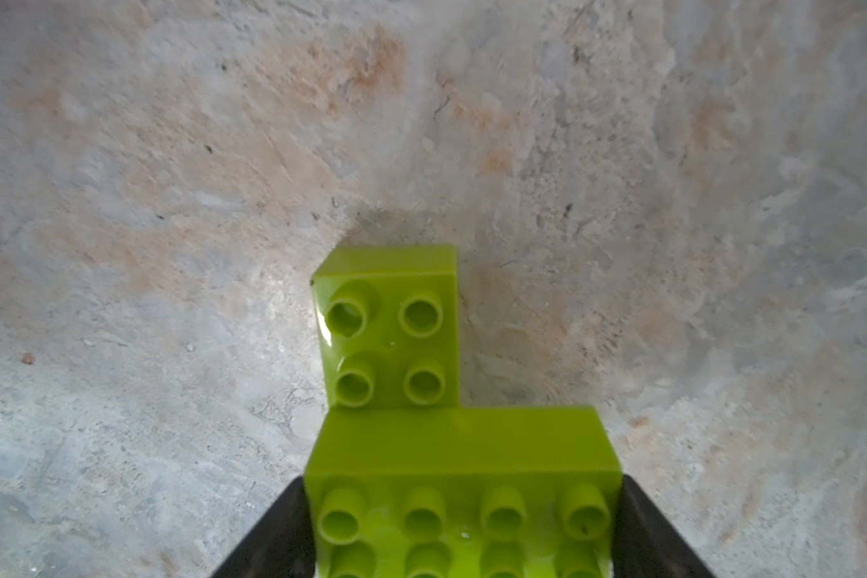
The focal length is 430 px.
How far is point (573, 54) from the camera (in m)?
0.099
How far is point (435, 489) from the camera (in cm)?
8.4
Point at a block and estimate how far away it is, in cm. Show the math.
Position in the image: (453, 499)
Edges: (311, 507), (616, 504)
Apparent size = √((616 - 311)² + (507 - 504)²) = 305 px
Actual size ≈ 6.0 cm
Distance = focal length × actual size / apparent size = 430 × 6.0 / 305 = 8.5 cm
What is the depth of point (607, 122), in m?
0.103
